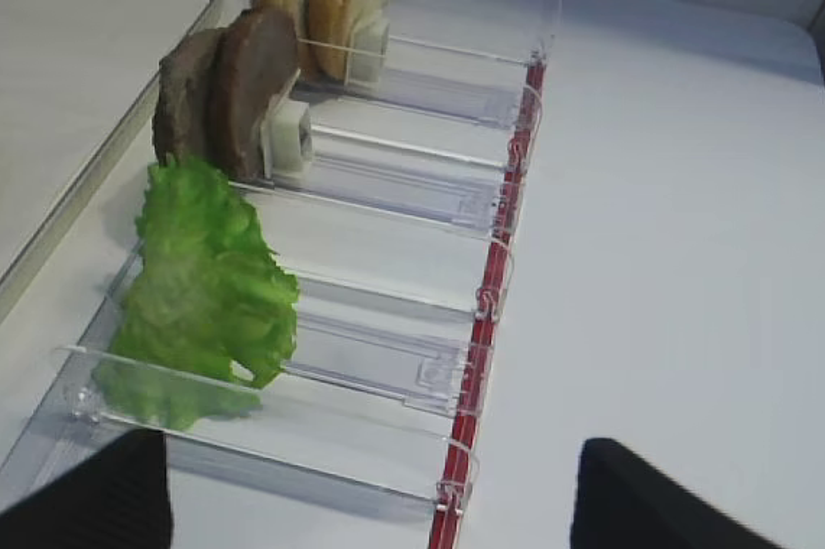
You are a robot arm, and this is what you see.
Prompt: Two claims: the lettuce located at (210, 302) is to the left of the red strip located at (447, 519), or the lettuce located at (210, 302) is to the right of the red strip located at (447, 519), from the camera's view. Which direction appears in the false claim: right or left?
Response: right

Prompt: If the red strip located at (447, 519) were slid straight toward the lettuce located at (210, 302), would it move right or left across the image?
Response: left

